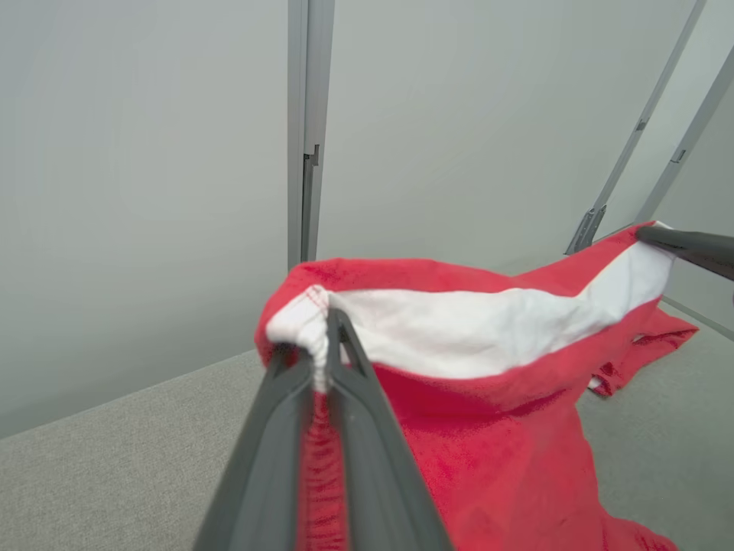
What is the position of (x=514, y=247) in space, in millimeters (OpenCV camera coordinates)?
(423, -80, 1137)

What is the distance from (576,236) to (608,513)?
1.133 meters

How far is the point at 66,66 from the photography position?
1.197 ft

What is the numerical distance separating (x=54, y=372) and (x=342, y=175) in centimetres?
56.7

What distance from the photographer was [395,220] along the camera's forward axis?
2.652 ft

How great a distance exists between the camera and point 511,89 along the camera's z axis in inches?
30.72

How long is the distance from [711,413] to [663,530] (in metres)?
0.189

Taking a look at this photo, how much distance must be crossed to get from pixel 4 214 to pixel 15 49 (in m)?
0.182

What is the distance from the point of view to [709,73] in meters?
0.996

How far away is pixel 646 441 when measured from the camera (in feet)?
1.254

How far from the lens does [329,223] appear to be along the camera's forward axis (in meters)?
0.716

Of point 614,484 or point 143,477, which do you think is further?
point 614,484

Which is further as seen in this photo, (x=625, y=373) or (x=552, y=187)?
(x=552, y=187)

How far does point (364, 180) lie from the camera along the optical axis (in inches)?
27.82

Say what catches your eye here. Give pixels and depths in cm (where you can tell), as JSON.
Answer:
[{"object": "metal post", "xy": [306, 131], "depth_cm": 58.9}, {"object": "garment", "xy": [488, 428]}]

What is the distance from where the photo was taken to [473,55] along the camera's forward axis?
68.5 centimetres

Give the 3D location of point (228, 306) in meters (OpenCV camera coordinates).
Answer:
(-0.251, 0.056, 0.656)

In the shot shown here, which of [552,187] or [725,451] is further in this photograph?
[552,187]
